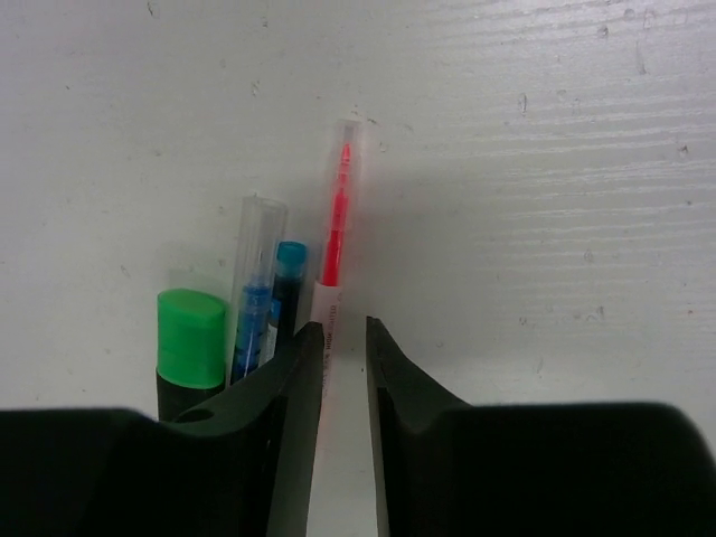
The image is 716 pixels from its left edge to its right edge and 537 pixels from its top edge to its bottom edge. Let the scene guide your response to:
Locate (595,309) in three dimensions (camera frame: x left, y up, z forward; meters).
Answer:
(-0.075, -0.012, 0.139)

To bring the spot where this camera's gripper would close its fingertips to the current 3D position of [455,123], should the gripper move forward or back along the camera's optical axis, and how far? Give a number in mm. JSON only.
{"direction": "back", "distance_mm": 18}

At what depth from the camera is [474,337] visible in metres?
0.150

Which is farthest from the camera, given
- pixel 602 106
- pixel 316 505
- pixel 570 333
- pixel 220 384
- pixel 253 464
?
pixel 316 505

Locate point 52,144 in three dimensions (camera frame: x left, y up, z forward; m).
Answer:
(0.114, 0.047, 0.162)

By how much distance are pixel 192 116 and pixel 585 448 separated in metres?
0.151

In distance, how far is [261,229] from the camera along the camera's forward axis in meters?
0.152

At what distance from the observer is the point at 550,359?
147mm

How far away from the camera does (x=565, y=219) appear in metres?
0.133

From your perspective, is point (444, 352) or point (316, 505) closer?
point (444, 352)

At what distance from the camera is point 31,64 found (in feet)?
0.503

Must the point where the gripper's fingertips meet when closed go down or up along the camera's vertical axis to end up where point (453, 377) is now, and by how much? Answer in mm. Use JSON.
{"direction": "down", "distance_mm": 18}

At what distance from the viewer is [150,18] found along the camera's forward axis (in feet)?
0.458

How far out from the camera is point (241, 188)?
0.497 ft

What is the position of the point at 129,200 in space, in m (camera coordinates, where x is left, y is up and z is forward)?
(0.085, 0.026, 0.162)

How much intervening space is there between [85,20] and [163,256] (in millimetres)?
82

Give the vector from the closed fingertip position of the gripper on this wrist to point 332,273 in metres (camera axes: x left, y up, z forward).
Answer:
(0.004, 0.019, 0.002)

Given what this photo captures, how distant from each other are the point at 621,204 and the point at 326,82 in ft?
0.312

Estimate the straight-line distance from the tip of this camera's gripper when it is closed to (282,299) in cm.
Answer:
2.4

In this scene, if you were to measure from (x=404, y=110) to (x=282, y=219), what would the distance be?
2.09 inches

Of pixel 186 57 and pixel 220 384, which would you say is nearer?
pixel 186 57

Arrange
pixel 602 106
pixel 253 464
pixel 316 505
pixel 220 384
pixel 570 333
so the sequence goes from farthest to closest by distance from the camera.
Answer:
pixel 316 505
pixel 220 384
pixel 570 333
pixel 602 106
pixel 253 464

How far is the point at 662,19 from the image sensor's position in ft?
0.369

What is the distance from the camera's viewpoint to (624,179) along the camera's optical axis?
4.95 inches

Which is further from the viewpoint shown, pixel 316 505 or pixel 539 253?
pixel 316 505

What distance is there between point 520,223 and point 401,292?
0.146ft
